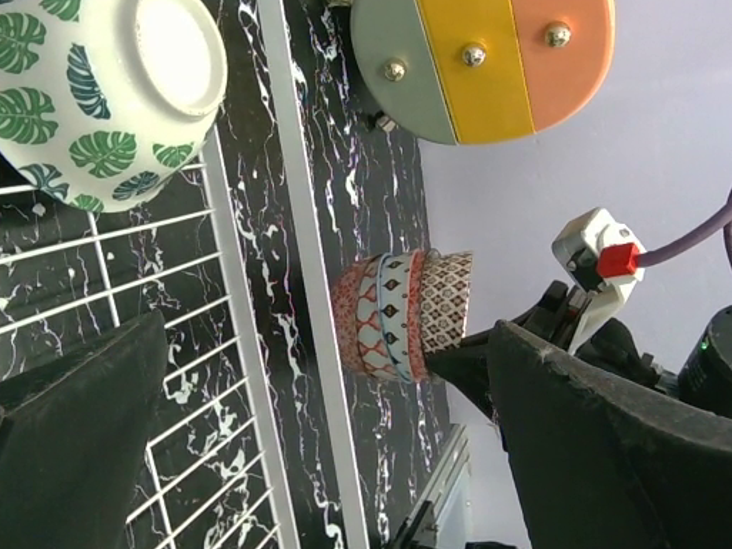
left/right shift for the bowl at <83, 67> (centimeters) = 8.8 to the left
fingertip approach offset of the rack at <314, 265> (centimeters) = 11.1
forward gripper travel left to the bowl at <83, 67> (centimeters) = 9.8
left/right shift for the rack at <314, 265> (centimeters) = 0.8 to the left
